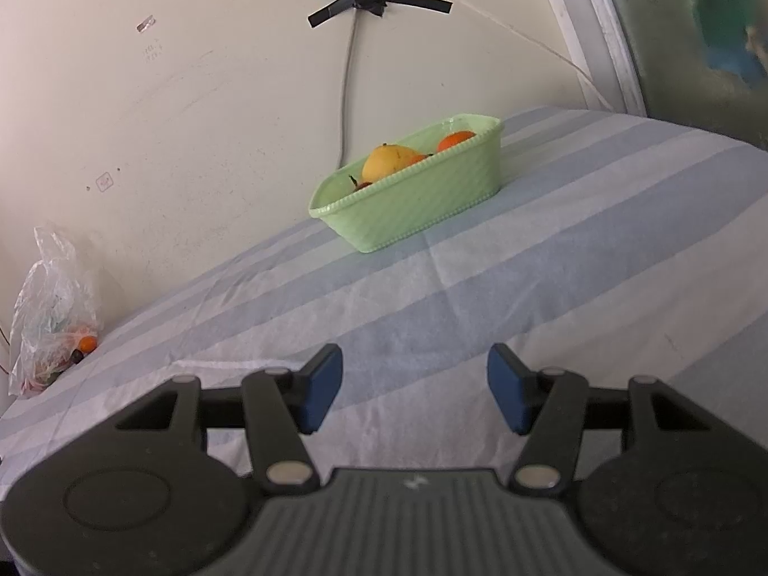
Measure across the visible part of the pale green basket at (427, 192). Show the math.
True size ≈ 14.6 cm
Edges: (327, 223), (499, 143)
Size in pixels = √((499 - 327)² + (223 - 143)²) = 190 px
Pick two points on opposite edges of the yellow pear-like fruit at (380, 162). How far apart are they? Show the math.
True size ≈ 5.0 cm
Edges: (362, 171), (410, 148)
Size in pixels = √((410 - 362)² + (171 - 148)²) = 53 px
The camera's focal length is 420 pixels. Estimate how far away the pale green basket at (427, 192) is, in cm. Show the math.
Distance = focal length × true size / size in pixels = 420 × 14.6 / 190 = 32.3 cm
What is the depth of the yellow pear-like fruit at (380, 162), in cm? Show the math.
Distance = focal length × true size / size in pixels = 420 × 5.0 / 53 = 39.6 cm
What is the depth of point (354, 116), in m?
0.565
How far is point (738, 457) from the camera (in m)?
0.048
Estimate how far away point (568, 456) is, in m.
0.060
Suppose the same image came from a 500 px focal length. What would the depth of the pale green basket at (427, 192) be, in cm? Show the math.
Distance = focal length × true size / size in pixels = 500 × 14.6 / 190 = 38.4 cm
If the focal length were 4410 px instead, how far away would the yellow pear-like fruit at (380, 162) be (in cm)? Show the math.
Distance = focal length × true size / size in pixels = 4410 × 5.0 / 53 = 416.0 cm
